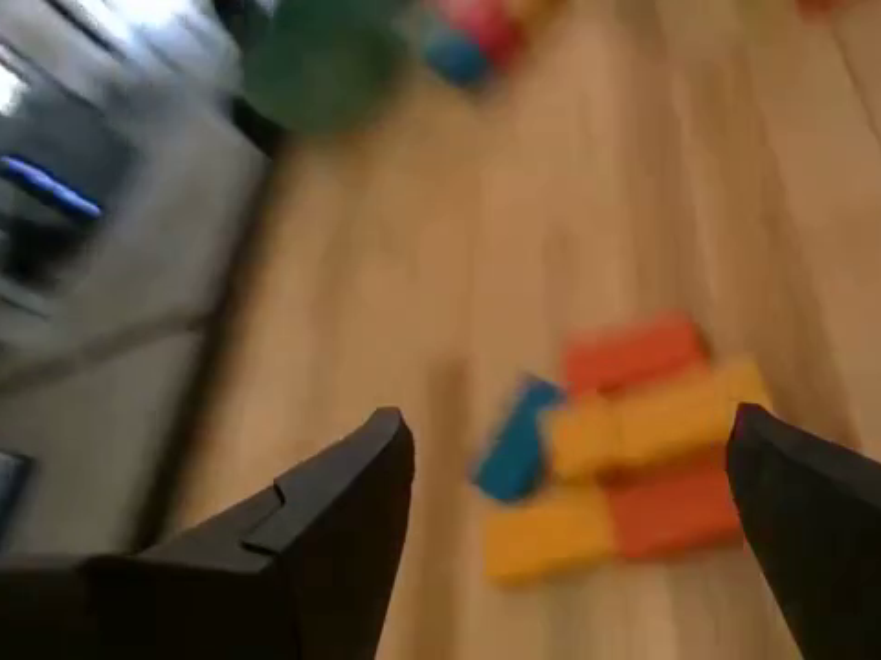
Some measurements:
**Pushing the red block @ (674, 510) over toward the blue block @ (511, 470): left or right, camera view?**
left

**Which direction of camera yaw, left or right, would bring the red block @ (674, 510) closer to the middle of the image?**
right

